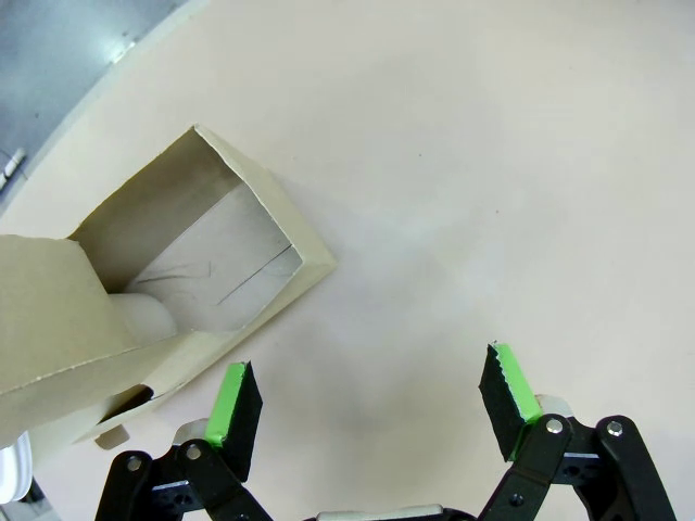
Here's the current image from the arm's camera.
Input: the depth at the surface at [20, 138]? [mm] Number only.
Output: 1365
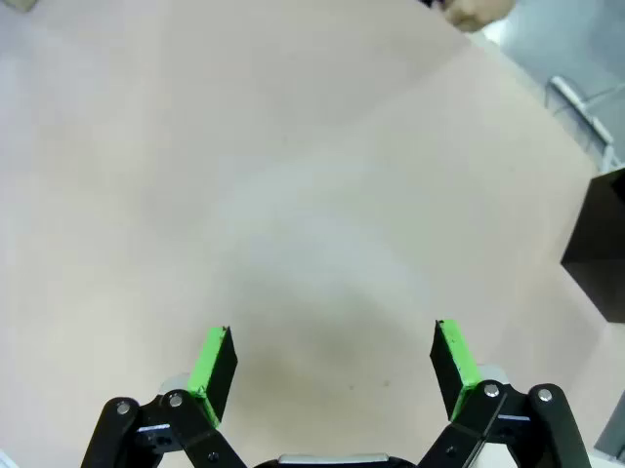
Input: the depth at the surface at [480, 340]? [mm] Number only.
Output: 259
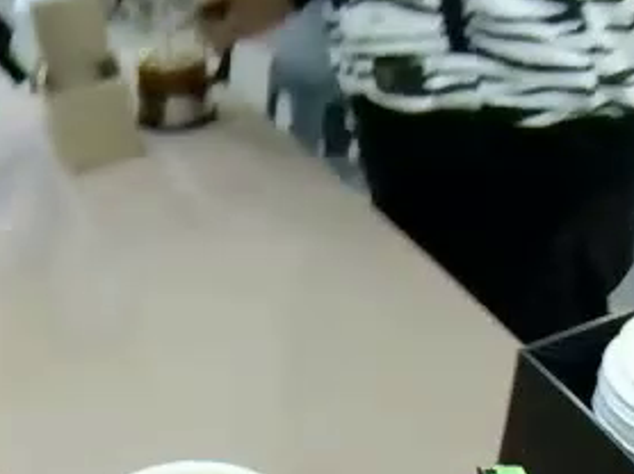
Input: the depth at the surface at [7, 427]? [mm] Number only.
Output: 527
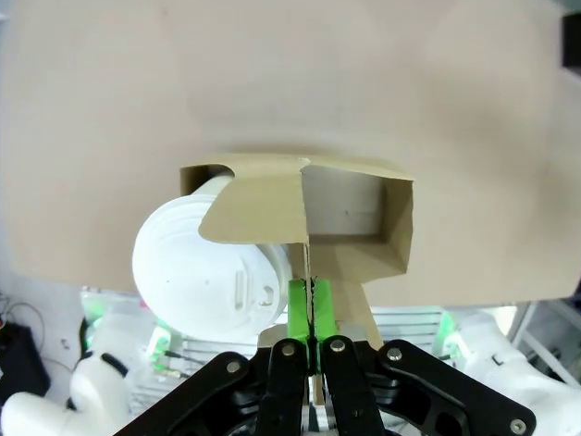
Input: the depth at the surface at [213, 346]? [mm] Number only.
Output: 701
